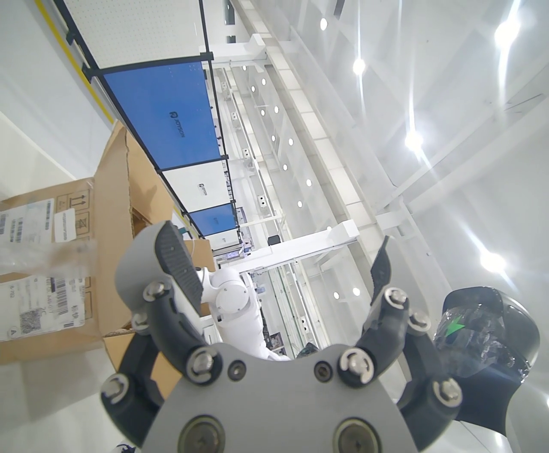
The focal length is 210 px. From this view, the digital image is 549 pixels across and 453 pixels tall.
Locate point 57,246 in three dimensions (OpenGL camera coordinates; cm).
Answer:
(-29.6, -2.6, -25.4)

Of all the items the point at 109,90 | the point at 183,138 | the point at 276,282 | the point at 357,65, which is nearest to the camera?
the point at 109,90

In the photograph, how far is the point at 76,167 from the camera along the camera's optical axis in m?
1.373

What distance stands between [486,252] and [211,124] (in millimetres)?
5010

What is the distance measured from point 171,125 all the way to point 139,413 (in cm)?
294.1

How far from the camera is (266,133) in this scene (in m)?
8.134

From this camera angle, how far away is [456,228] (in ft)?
12.667

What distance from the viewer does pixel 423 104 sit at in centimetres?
381.9

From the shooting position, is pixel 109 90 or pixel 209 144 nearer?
pixel 109 90

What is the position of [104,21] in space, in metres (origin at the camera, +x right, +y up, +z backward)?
(-1.402, 1.637, -1.437)

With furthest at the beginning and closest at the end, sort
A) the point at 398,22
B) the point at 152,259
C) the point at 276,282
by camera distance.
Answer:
the point at 276,282
the point at 398,22
the point at 152,259

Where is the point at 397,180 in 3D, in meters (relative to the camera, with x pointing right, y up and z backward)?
(2.699, 1.041, -4.659)

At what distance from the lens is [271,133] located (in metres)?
8.061

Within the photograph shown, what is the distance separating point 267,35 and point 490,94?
7.224 metres

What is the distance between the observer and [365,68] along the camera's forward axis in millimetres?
4564

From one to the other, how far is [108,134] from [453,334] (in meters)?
2.779

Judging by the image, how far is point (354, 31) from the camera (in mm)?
4458

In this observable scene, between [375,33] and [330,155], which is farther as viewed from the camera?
[330,155]

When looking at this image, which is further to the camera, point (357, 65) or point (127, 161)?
point (357, 65)

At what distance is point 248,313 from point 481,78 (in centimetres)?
483.8

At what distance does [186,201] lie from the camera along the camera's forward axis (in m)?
3.742

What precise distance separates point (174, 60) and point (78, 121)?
101.3cm

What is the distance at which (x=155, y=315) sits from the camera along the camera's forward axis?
6.8cm
